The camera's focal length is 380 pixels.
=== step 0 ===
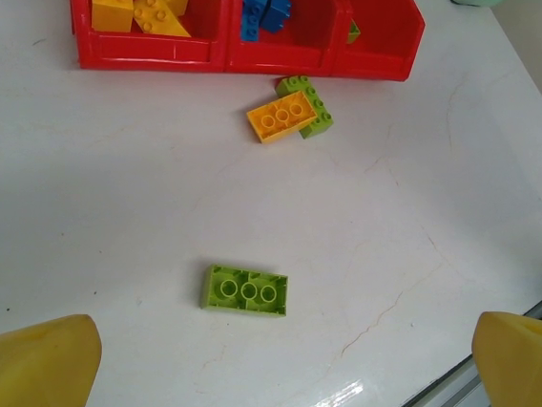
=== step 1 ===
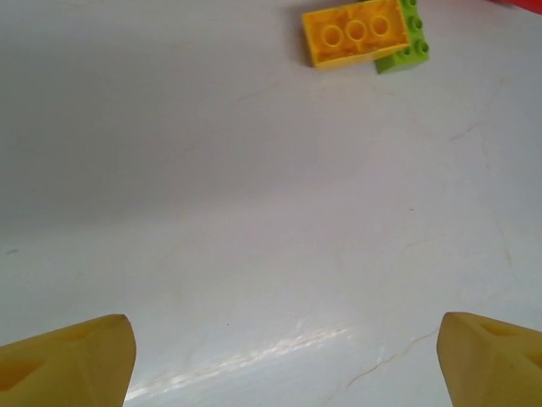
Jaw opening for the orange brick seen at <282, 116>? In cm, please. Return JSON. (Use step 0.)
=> {"answer_cm": 4}
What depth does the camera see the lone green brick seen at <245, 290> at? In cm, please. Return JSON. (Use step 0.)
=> {"answer_cm": 29}
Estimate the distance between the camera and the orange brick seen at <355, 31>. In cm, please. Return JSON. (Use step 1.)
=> {"answer_cm": 23}
